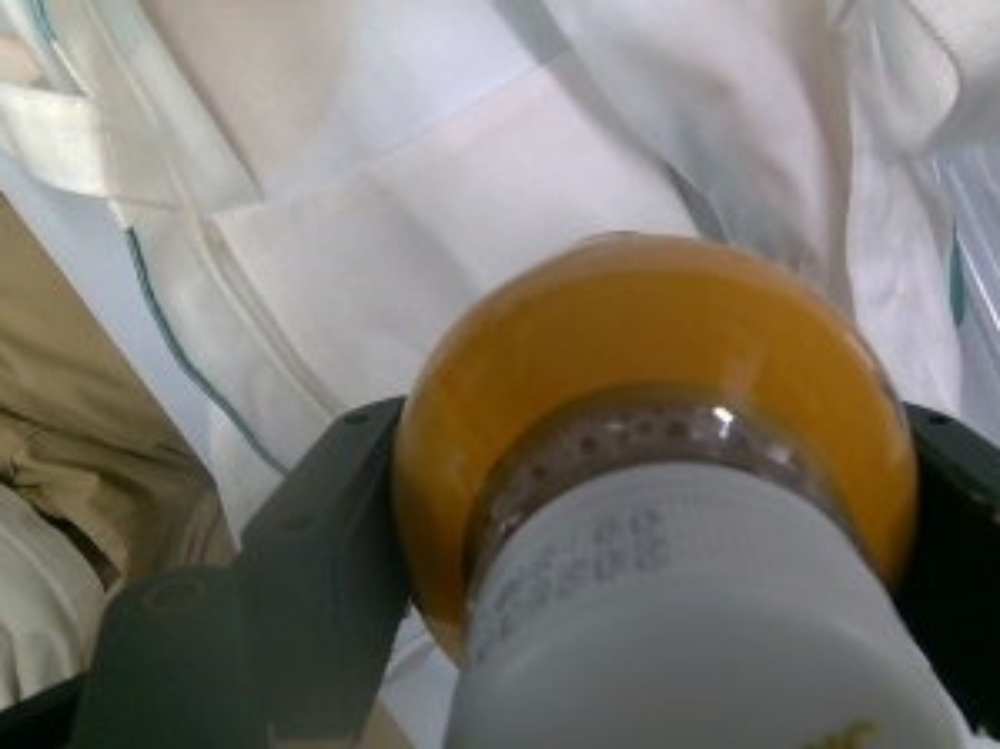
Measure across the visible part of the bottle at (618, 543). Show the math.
True span: about 5.9 cm
Edges: (413, 577), (915, 495)
Span in pixels = sqrt((915 - 413)^2 + (577 - 495)^2) = 509 px
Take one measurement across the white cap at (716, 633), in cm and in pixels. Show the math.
True span: about 3.3 cm
Edges: (469, 633), (904, 633)
Span in pixels = 904 - 469 = 435 px
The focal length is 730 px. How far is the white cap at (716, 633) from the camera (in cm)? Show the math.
Depth = focal length * true span / span in pixels = 730 * 3.3 / 435 = 5.5 cm
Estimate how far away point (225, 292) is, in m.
0.213
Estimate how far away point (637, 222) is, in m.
0.255
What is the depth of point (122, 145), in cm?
18.2
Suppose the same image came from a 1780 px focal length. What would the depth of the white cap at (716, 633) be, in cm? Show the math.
Depth = focal length * true span / span in pixels = 1780 * 3.3 / 435 = 13.5 cm
